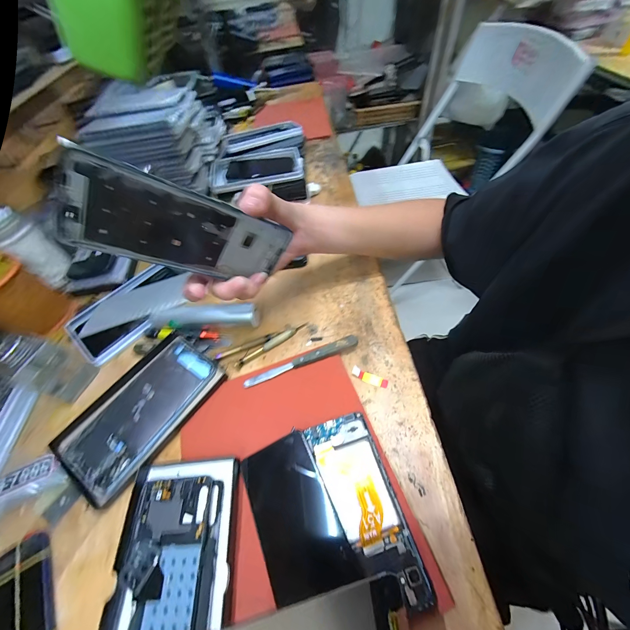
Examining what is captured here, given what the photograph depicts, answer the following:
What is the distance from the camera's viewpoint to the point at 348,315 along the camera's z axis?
37.9 cm

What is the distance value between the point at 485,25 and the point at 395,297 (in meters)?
0.908

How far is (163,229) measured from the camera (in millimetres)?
209

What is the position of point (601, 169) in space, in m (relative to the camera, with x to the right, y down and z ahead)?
(0.194, -0.098, 0.186)

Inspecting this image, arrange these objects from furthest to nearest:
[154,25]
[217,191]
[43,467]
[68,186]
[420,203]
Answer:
[217,191] > [420,203] > [43,467] > [154,25] > [68,186]

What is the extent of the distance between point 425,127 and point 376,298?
1021 millimetres

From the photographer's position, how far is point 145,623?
0.222 m

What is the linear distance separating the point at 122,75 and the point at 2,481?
40.4cm

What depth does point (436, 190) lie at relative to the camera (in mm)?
1064

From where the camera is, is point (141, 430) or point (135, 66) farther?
point (141, 430)

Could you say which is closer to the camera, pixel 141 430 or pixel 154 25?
pixel 154 25

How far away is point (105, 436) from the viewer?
0.298 m

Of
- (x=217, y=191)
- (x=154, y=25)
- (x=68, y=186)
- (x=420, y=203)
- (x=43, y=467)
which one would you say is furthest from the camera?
(x=217, y=191)

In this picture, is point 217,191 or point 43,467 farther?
point 217,191

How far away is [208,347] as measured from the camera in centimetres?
36.4

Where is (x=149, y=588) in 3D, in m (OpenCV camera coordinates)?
(-0.140, 0.231, 0.231)

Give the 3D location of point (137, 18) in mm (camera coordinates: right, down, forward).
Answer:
(-137, -228, 211)

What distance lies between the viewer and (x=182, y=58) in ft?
2.985

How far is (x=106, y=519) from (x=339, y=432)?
0.788 feet

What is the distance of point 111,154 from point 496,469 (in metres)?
0.735

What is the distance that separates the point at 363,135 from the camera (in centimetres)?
133.8

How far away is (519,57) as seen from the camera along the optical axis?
30.23 inches

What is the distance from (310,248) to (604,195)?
249 millimetres
